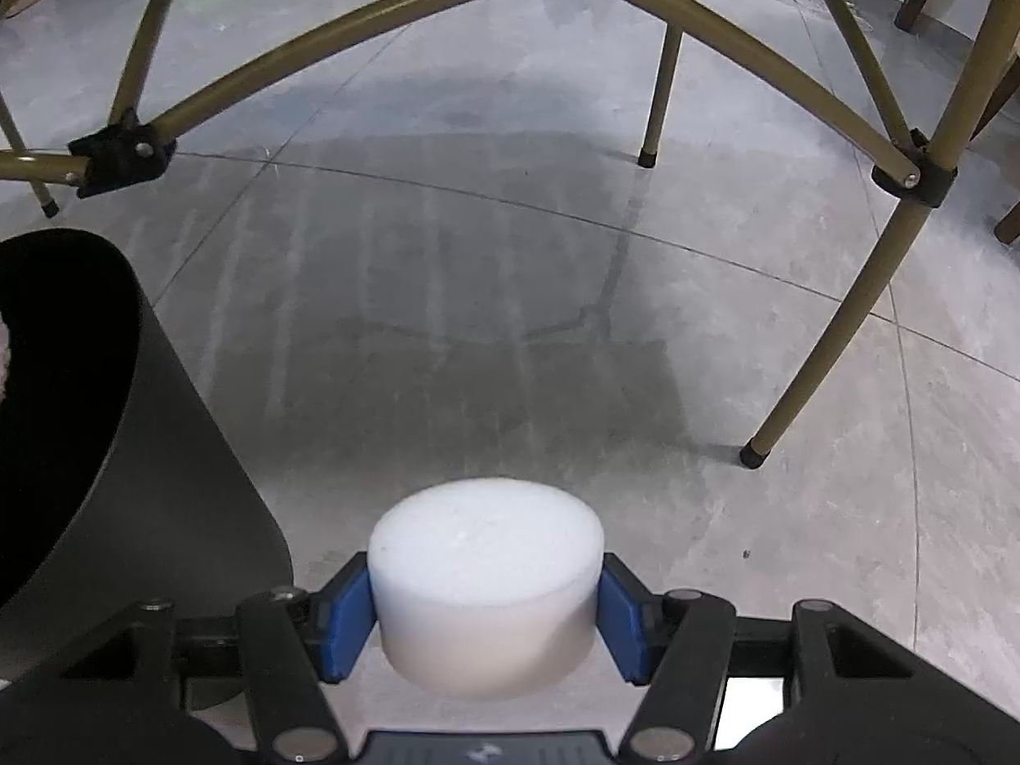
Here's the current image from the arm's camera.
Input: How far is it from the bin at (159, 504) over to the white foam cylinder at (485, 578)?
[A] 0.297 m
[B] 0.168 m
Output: [B]
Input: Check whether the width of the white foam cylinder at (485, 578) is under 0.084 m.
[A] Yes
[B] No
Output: [A]
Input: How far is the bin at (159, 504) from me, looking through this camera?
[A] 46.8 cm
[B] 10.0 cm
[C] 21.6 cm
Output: [C]
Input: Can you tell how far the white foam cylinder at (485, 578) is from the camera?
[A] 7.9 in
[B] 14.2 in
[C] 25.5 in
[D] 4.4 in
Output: [D]
